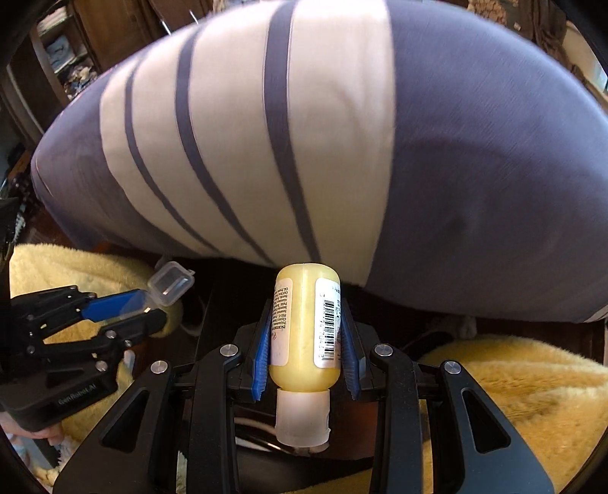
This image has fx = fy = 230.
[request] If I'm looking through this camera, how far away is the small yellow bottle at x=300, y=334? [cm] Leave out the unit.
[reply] 8.8
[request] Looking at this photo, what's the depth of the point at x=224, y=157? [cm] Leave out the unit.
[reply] 10.5
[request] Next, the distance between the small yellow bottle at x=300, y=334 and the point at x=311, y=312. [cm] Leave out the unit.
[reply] 1.0
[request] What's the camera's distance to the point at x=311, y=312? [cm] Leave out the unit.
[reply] 9.2
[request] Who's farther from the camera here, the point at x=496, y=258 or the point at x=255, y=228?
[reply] point at x=255, y=228
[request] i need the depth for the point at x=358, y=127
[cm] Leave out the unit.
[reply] 7.8
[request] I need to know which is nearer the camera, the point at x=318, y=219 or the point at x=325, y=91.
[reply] point at x=325, y=91
